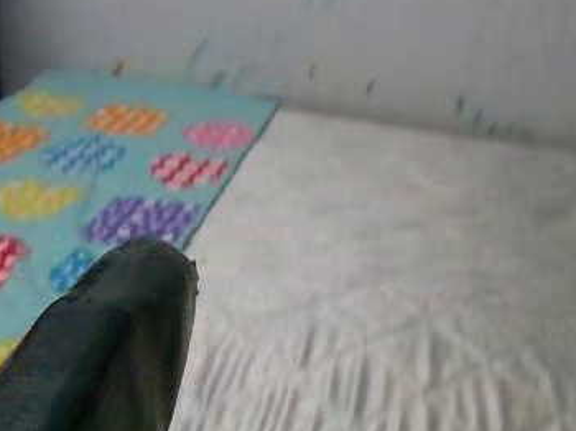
<question>What's the range from the camera to the spot at (x=395, y=219)?</question>
<answer>1013 millimetres</answer>
<question>What's the range from the camera to the spot at (x=231, y=180)?</question>
<answer>1094 millimetres</answer>
<question>What's the range from the camera to the spot at (x=247, y=267)?</question>
<answer>876 millimetres</answer>
<question>What's the range from the camera to the spot at (x=180, y=168)?</question>
<answer>1108 millimetres</answer>
<question>What's the range from the camera to the spot at (x=5, y=119)?</question>
<answer>1219 millimetres</answer>
